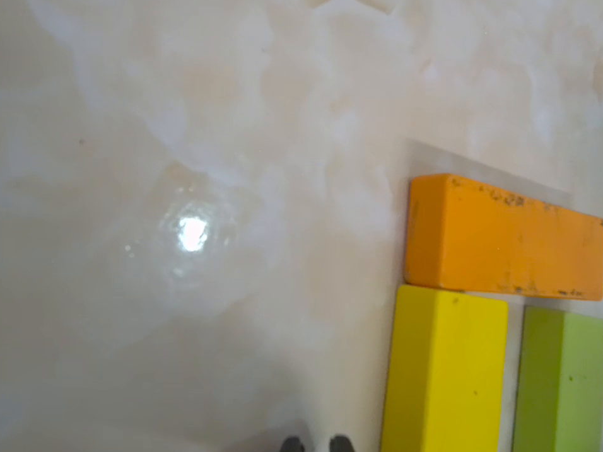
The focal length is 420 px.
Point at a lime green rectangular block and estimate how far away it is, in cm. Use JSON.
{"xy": [562, 367], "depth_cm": 13.5}
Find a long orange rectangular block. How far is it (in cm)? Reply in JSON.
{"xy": [486, 241], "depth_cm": 11.6}
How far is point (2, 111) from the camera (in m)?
0.070
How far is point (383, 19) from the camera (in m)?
0.117
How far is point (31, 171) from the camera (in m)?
0.072
